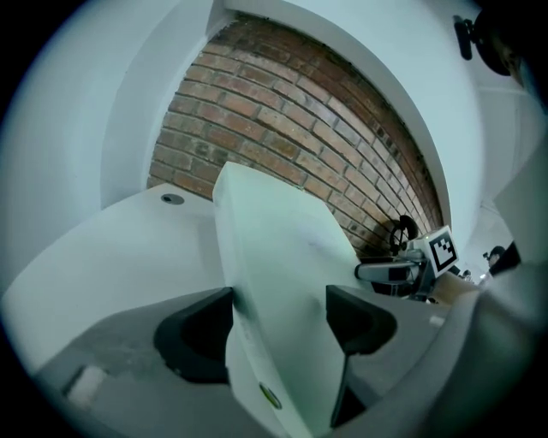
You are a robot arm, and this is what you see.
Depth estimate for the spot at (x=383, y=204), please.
0.524 metres
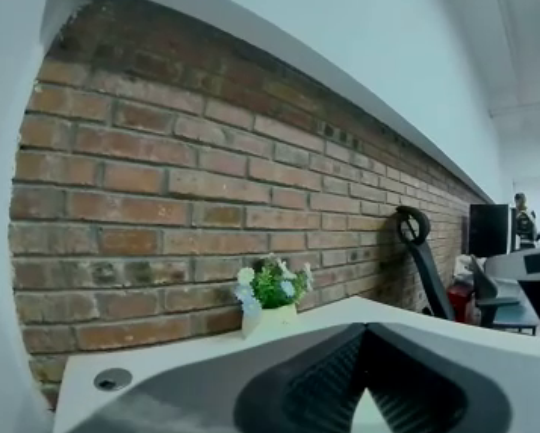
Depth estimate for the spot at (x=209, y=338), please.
0.501 metres
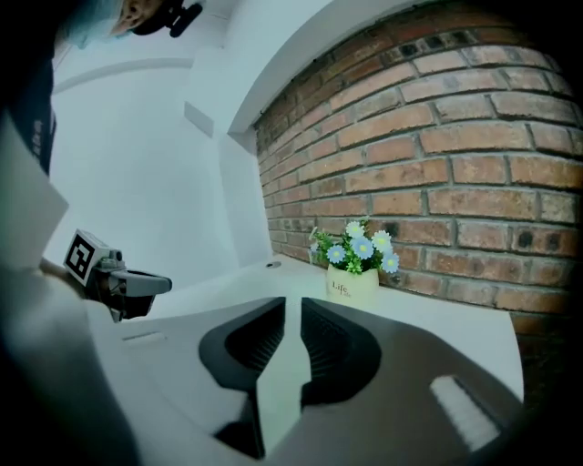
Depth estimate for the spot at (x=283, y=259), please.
0.594 metres
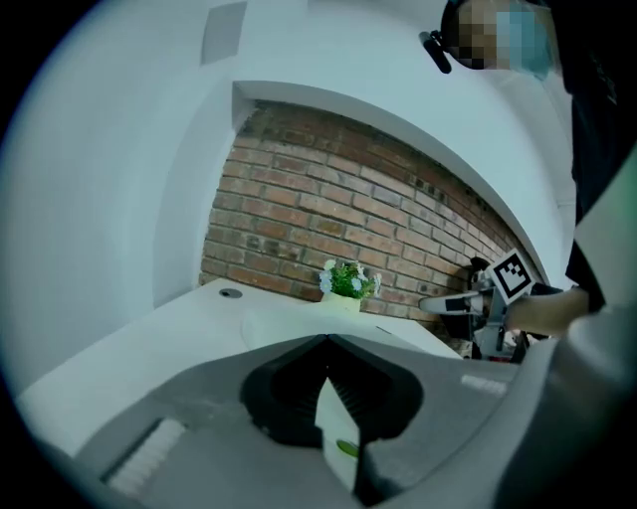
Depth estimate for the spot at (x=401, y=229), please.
0.519 metres
